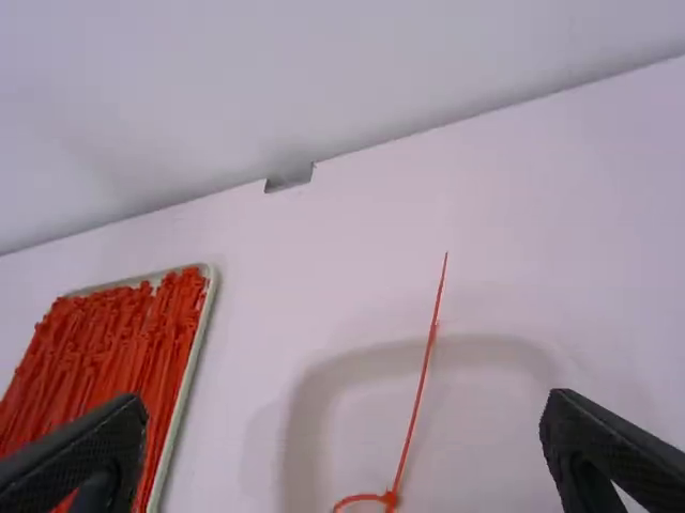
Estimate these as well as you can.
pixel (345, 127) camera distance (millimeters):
489
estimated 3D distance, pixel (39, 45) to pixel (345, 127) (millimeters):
331
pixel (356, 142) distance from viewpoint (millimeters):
505
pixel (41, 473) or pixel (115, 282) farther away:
pixel (115, 282)
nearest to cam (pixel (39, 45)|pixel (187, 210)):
pixel (39, 45)
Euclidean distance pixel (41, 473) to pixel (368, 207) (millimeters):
385
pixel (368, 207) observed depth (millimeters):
432
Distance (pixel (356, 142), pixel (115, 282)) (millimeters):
343
